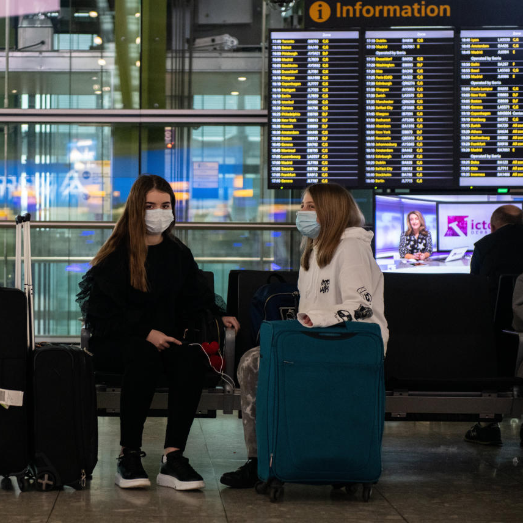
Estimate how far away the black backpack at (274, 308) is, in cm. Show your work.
Edge pixels: (277, 273), (257, 344)
True size ~ 31.8 cm
Apparent size = sqrt((277 - 257)**2 + (344 - 273)**2) = 74 px
Focal length ~ 790 px
Depth = focal length * true size / apparent size = 790 * 31.8 / 74 = 339.5 cm
